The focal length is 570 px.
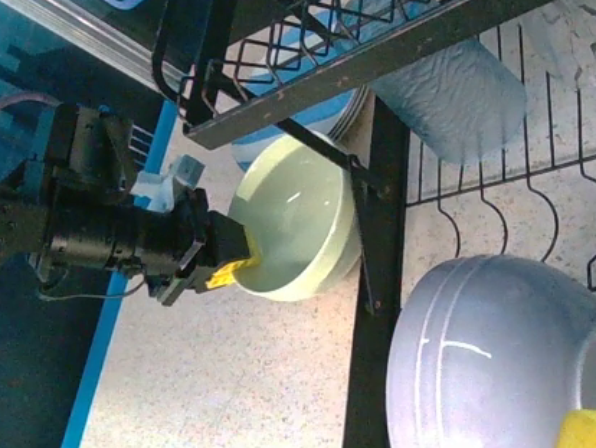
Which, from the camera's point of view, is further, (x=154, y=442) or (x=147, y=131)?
(x=147, y=131)

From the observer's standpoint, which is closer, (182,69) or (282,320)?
(282,320)

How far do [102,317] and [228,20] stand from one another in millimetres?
631

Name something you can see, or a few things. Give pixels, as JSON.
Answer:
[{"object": "clear cup", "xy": [457, 97]}]

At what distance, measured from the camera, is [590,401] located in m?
0.243

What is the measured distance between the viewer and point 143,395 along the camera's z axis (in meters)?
0.689

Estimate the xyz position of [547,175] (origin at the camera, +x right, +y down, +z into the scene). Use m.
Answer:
(0.175, -0.034, 0.406)

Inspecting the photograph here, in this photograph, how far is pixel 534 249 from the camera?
395mm

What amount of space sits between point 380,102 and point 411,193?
81 millimetres

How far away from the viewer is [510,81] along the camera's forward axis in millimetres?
427

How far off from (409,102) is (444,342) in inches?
7.82

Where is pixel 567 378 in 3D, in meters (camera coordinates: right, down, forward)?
(0.112, 0.064, 0.240)

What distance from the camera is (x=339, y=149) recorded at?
41.3cm

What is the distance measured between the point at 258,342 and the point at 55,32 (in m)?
0.598

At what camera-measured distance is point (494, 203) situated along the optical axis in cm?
42.4

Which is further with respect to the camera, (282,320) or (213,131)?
(282,320)

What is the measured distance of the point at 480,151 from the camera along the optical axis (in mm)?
441

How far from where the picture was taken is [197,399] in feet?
2.010
